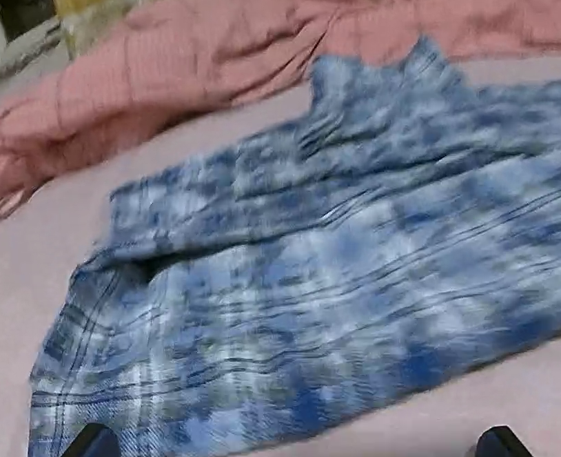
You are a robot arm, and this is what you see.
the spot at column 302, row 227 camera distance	0.246 m
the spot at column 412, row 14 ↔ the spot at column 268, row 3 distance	0.270 m
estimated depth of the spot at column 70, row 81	0.580 m
